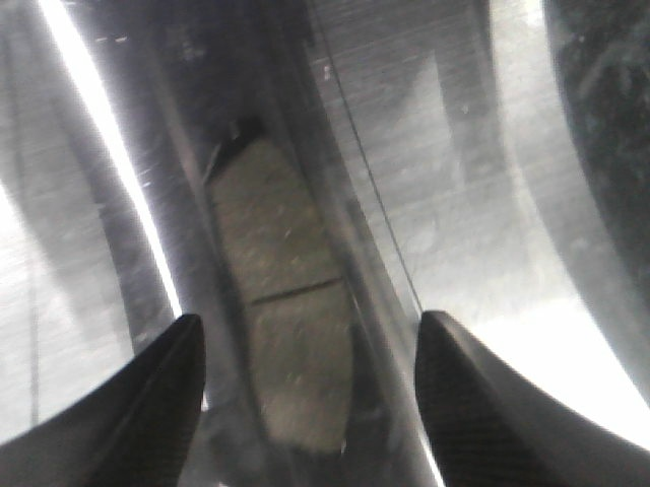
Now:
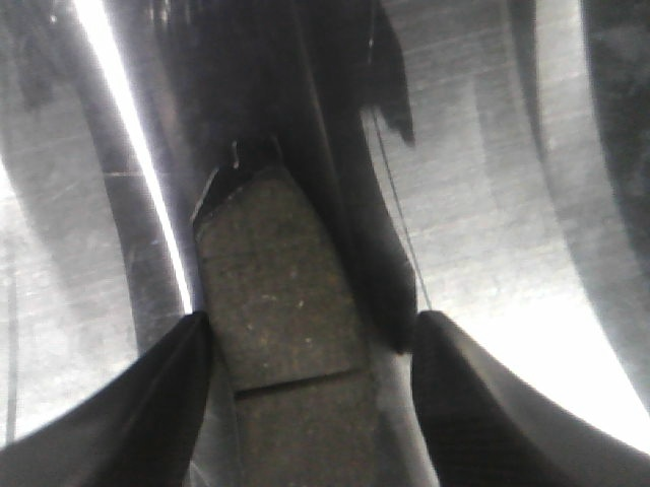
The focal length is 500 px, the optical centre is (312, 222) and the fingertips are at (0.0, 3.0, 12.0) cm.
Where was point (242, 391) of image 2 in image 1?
[248, 302]
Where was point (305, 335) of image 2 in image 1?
[292, 257]
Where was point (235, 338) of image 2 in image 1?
[240, 262]
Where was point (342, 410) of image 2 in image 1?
[323, 313]
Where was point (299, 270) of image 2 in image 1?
[284, 207]
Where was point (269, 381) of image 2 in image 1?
[268, 294]
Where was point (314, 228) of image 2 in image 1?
[293, 176]
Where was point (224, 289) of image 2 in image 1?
[230, 225]
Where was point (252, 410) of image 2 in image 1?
[256, 317]
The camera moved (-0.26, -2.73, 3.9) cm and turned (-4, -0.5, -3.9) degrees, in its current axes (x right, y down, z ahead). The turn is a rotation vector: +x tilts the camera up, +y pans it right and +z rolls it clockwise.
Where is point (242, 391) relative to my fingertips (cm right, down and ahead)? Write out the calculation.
Same point in image 1: (248, 302)
Lens distortion: small
With the camera's turn undone = (248, 302) rotated by (4, 0.5, 3.9) degrees = (249, 262)
Disparity in y = 262 - 391 = -129 px
Pixels from centre = 262 - 222 = 40 px
Depth = (focal length * move down - pixels from centre * move ahead) / disparity = (500 * (-2.73) - 40 * 3.9) / (-129) = (-1365 - 156) / (-129) = -1521 / (-129) = 11.8 cm
Right of the camera = (x - centre x) * depth / focal length = (242 - 312) * 11.8 / 500 = -1.7 cm
Down from the camera = (y - centre y) * depth / focal length = (391 - 222) * 11.8 / 500 = 4.0 cm
Offset = (right, down, depth) - fingertips = (-1.7, 4.0, 11.8) - (0.0, 3.0, 12.0) = (-1.7, 1.0, -0.2) cm
Between the fingers? yes
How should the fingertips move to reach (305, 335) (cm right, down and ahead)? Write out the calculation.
Same point in image 1: (292, 257)
Lens distortion: small
With the camera's turn undone = (292, 257) rotated by (4, 0.5, 3.9) degrees = (295, 221)
Disparity in y = 221 - 335 = -114 px
Pixels from centre = 221 - 222 = -1 px
Depth = (focal length * move down - pixels from centre * move ahead) / disparity = (500 * (-2.73) - (-1) * 3.9) / (-114) = (-1365 - (-3.9)) / (-114) = -1361.1 / (-114) = 11.9 cm
Right of the camera = (x - centre x) * depth / focal length = (305 - 312) * 11.9 / 500 = -0.2 cm
Down from the camera = (y - centre y) * depth / focal length = (335 - 222) * 11.9 / 500 = 2.7 cm
Offset = (right, down, depth) - fingertips = (-0.2, 2.7, 11.9) - (0.0, 3.0, 12.0) = (-0.2, -0.3, -0.1) cm
Between the fingers? yes
